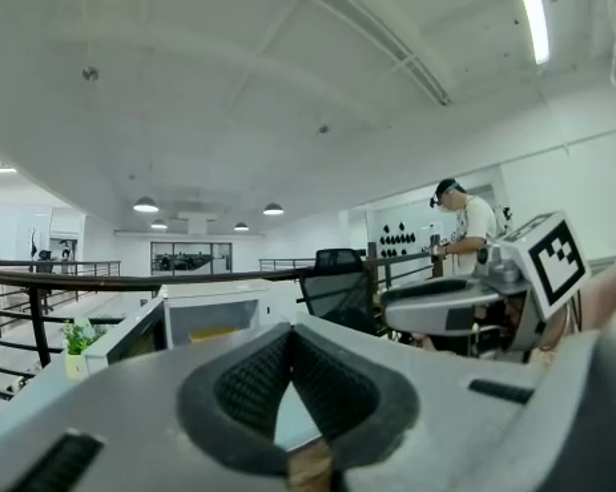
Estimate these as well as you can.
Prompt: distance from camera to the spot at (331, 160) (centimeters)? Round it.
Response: Around 436cm.

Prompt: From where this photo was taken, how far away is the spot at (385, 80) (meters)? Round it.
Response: Close to 2.21m.

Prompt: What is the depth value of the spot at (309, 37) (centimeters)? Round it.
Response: Estimated at 154cm.

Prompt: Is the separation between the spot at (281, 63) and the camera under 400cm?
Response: yep

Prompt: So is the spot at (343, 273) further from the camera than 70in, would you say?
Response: nope

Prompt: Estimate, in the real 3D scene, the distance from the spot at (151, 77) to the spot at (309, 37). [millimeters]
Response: That's roughly 2078mm.

